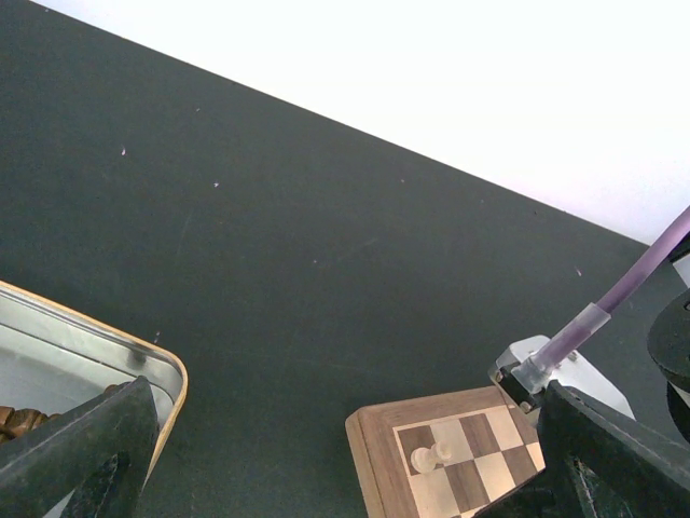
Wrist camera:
Query: What is the distance between the camera and the spot at (13, 405)? A rough figure will do. Don't use digits.
Result: Two hundred thirty-five millimetres
Query: closer to camera: the spot at (145, 346) or the spot at (54, 266)?
Result: The spot at (145, 346)
Query: Given 1000 millimetres, is the spot at (578, 182) nearer the camera than that? (Y/N)
Result: Y
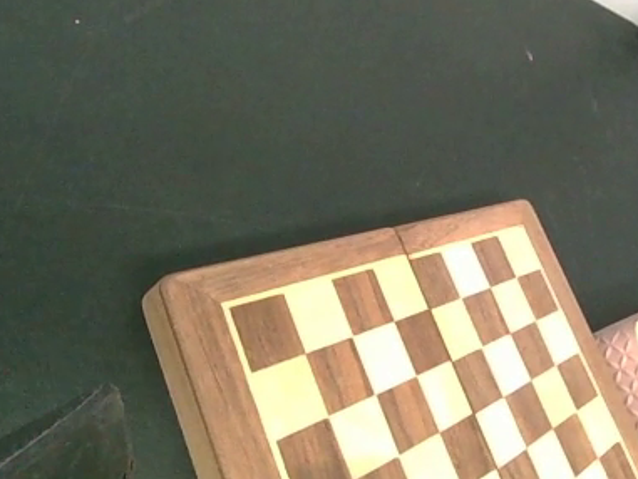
Query: What is the distance between the camera and the spot at (9, 183)? A rough figure will do. Don't use digits.
Result: Two hundred ninety-eight millimetres
Query: closer to camera: the spot at (161, 466) or the spot at (30, 431)?
Result: The spot at (30, 431)
Query: Given 500 millimetres, is the spot at (185, 419) nearer the camera than that? (Y/N)
Result: Y
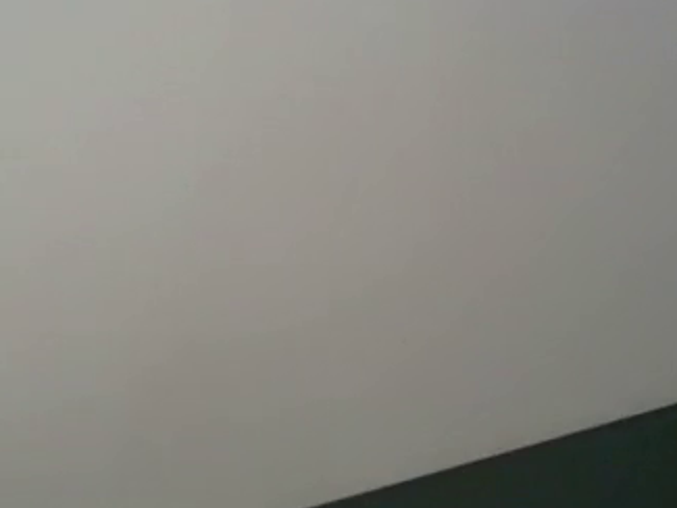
Query: What is the distance between the camera and the spot at (532, 186)? A rough figure will do. Don't use digits.
Result: Six hundred seventy-nine millimetres
Query: closer to camera: the spot at (353, 302) or the spot at (355, 5)?
Result: The spot at (355, 5)
Query: Given 300 millimetres, is the spot at (355, 109) nearer the camera than that? (Y/N)
Result: N
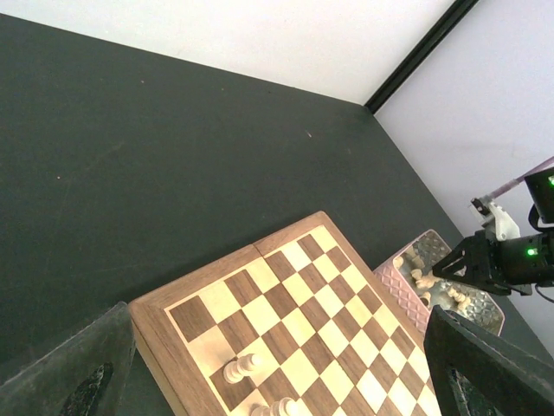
Query: What is the distance between the camera and the spot at (174, 337)? A rough figure will do. Don't use digits.
Result: Two hundred sixty-seven millimetres
Query: closer to camera: the spot at (222, 334) or the spot at (251, 239)?
Result: The spot at (222, 334)
Query: Given 600 millimetres, is the spot at (244, 303) nearer the camera than that? (Y/N)
Result: Y
